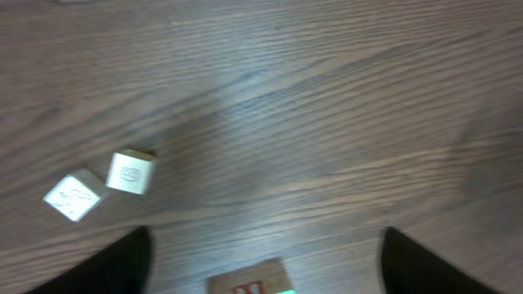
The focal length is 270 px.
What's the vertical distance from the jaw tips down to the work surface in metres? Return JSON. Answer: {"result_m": 0.177}
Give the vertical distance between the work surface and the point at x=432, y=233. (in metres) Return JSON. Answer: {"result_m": 0.000}
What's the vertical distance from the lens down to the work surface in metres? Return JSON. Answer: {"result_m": 0.266}
